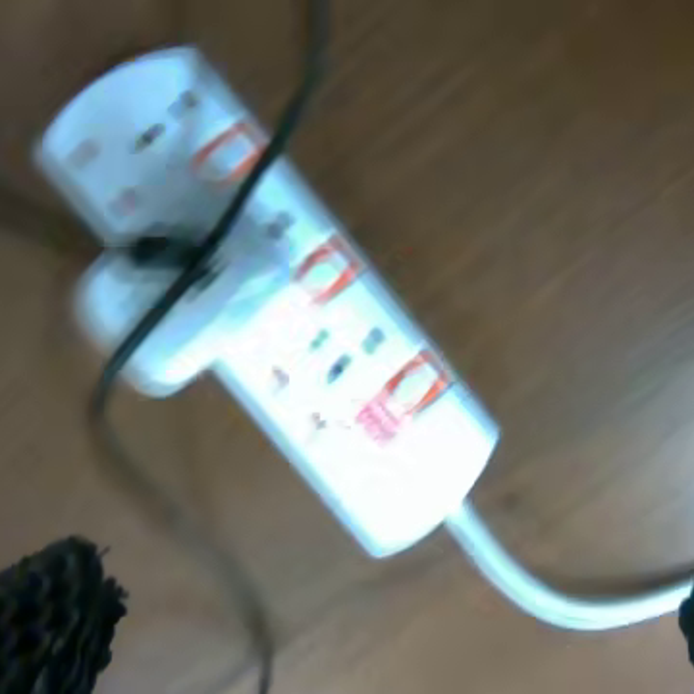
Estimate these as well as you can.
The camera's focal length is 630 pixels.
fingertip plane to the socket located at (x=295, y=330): 14.5 cm
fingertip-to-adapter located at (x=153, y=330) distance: 14.7 cm
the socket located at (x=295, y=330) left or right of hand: Left
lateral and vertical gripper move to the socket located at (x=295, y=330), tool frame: Left by 4.3 cm and down by 2.1 cm
